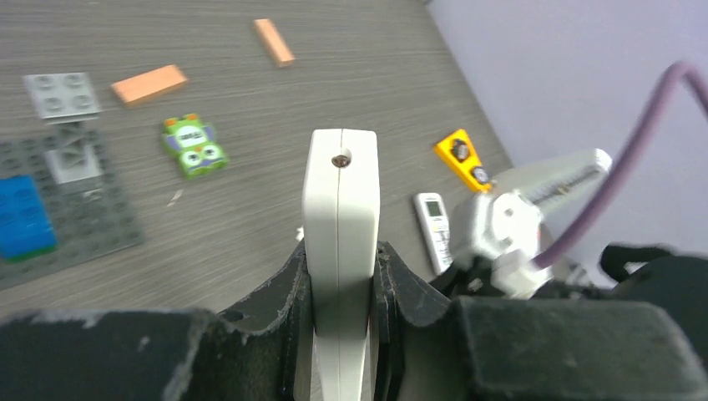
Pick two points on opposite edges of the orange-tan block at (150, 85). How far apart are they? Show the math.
True span ≈ 7.7 cm
Endpoints: (118, 96), (183, 75)
Span in pixels = √((183 − 118)² + (96 − 75)²) = 68 px
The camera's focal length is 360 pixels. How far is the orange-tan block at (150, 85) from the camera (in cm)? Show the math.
Distance = focal length × true span ÷ span in pixels = 360 × 7.7 ÷ 68 = 40.8 cm
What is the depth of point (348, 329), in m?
0.122
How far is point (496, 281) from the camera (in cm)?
18.8
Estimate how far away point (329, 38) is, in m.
0.622
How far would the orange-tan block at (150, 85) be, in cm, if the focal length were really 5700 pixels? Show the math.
Distance = focal length × true span ÷ span in pixels = 5700 × 7.7 ÷ 68 = 645.4 cm
